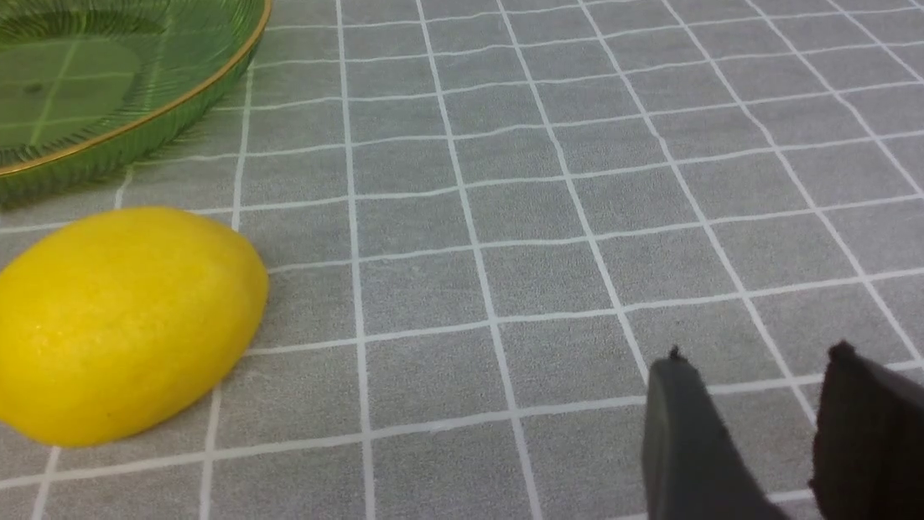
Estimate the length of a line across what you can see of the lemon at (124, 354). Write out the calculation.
Real size ≈ 6.6 cm
Edges: (57, 231), (161, 421)
Size in pixels = √((161 − 57)² + (421 − 231)²) = 217 px
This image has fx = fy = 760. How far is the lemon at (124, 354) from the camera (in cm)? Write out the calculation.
Depth = focal length × real size ÷ size in pixels = 760 × 6.6 ÷ 217 = 23.1 cm
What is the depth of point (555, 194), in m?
0.330
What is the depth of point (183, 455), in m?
0.236
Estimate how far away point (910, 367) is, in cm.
26.3
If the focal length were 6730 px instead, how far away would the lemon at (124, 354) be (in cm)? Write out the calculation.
Depth = focal length × real size ÷ size in pixels = 6730 × 6.6 ÷ 217 = 204.7 cm
